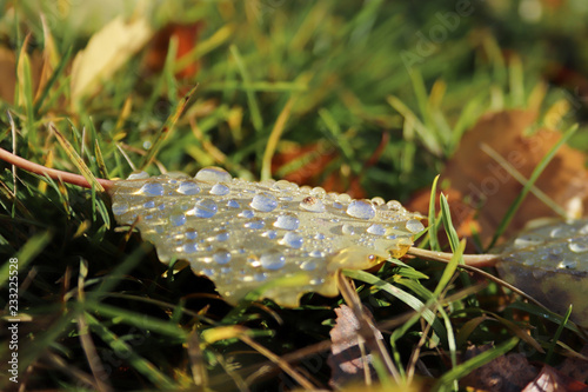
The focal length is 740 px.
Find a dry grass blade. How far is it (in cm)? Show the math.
Location: (367, 329)
Endpoints: (338, 273), (396, 383)
Size in pixels = sqrt((396 - 338)^2 + (383 - 273)^2) = 124 px
Physical size: about 1.6 cm
Distance from the camera = focal length * physical size / size in pixels = 740 * 1.6 / 124 = 9.5 cm
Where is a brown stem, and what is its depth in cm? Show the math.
Location: (448, 256)
Endpoints: (407, 252), (496, 261)
Size in pixels = sqrt((496 - 407)^2 + (261 - 252)^2) = 89 px
Physical size: about 1.4 cm
Distance from the camera = focal length * physical size / size in pixels = 740 * 1.4 / 89 = 11.6 cm
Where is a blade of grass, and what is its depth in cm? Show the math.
Location: (529, 185)
Endpoints: (487, 248), (576, 124)
Size in pixels = sqrt((576 - 487)^2 + (248 - 124)^2) = 153 px
Physical size: about 2.7 cm
Distance from the camera = focal length * physical size / size in pixels = 740 * 2.7 / 153 = 13.1 cm
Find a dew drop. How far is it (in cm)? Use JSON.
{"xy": [213, 174], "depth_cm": 11.8}
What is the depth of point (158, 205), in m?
0.107
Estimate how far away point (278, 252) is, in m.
0.103
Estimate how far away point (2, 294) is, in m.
0.107
